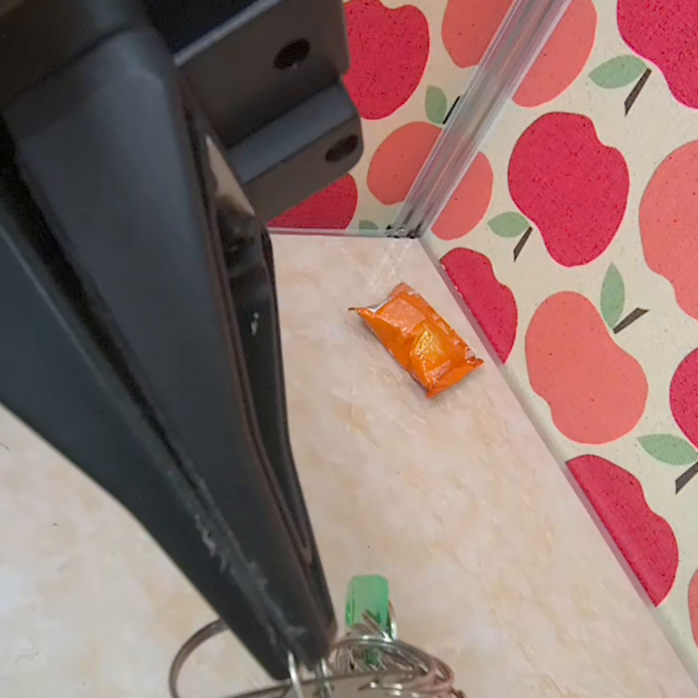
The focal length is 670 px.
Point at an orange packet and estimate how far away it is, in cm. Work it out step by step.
Position in the image: (407, 325)
Edge pixels: (386, 300), (457, 381)
Size in pixels = √((457 − 386)² + (381 − 300)²) = 108 px
True size ≈ 11.9 cm
Distance = focal length × true size ÷ size in pixels = 670 × 11.9 ÷ 108 = 73.8 cm
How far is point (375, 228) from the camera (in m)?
1.002
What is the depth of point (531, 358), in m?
0.871
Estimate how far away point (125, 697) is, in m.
0.467
